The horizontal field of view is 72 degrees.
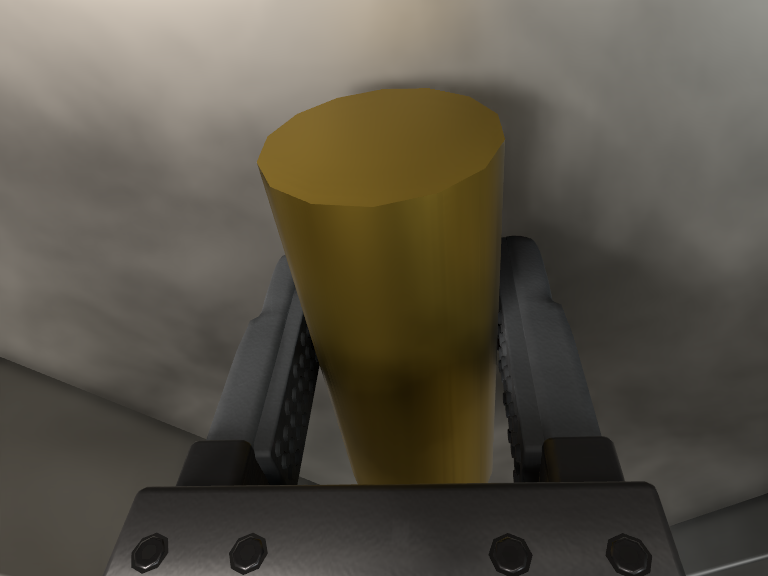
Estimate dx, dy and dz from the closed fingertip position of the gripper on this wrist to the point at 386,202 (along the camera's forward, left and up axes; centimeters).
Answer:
(-5.9, 0.5, 0.7)

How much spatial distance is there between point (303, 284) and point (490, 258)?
0.105 ft

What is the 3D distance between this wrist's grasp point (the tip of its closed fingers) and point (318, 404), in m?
0.080

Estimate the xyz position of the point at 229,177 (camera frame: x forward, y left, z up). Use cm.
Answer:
(12.7, 3.7, 2.7)

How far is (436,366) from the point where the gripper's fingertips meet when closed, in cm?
4.0

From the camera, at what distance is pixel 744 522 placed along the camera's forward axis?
0.704 feet

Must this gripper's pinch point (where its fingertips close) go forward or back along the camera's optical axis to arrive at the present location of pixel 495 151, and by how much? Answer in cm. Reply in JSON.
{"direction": "back", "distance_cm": 5.3}

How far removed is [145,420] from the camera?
19.8cm

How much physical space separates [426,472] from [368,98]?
0.080 m

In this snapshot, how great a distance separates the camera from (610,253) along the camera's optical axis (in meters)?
0.136

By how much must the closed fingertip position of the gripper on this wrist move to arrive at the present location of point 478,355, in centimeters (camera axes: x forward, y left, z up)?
(-3.0, -1.2, -1.7)

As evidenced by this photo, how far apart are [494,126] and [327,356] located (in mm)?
51

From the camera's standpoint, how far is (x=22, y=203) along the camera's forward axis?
135 mm

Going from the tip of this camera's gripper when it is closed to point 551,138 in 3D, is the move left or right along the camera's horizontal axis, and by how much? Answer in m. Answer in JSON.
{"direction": "right", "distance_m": 0.031}

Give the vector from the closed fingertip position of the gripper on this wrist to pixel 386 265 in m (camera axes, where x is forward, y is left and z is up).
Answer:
(-0.053, 0.005, -0.001)

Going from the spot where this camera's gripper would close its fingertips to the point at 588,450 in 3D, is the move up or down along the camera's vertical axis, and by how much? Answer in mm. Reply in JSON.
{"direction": "down", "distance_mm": 29}

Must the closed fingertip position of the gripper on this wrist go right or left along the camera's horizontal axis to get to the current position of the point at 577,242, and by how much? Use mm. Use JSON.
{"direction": "right", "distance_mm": 44}

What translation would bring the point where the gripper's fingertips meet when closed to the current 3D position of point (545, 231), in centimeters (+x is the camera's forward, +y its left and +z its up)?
(0.2, -3.5, 1.0)

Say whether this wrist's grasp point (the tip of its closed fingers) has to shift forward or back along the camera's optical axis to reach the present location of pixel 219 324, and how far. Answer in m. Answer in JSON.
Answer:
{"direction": "forward", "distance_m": 0.032}

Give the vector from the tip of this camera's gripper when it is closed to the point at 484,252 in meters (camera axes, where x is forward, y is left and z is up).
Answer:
(-0.045, -0.011, 0.001)
